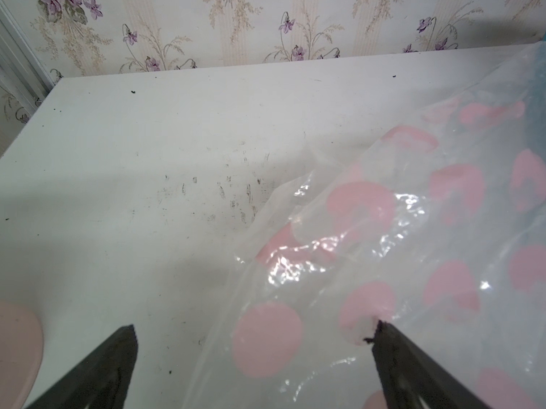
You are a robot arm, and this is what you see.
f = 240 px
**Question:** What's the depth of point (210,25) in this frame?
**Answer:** about 34 cm

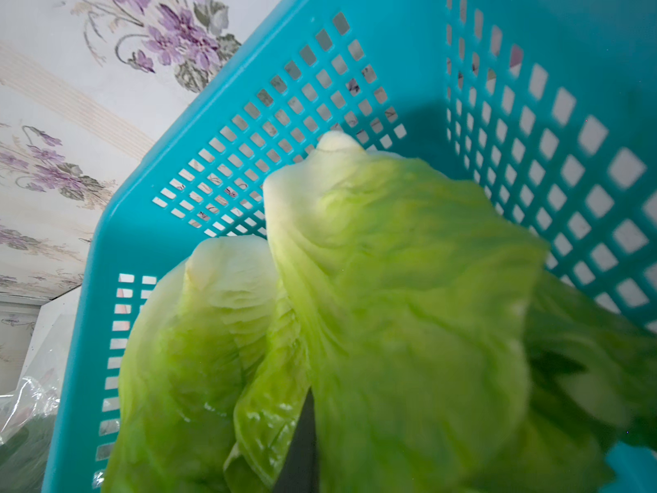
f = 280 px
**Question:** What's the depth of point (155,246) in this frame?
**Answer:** about 21 cm

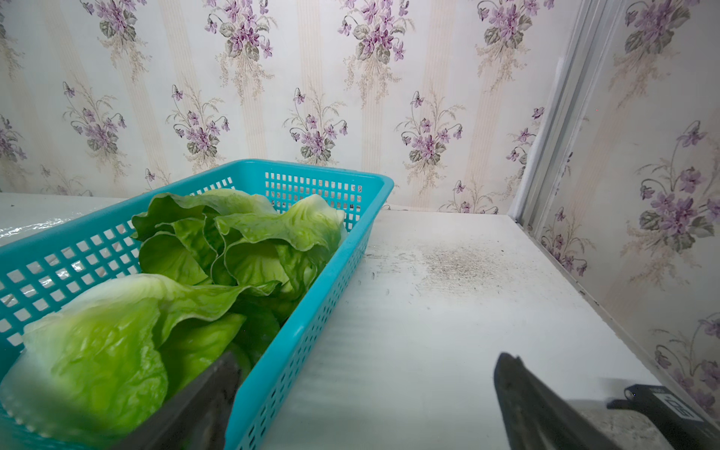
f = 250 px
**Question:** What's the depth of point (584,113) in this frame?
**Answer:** about 41 cm

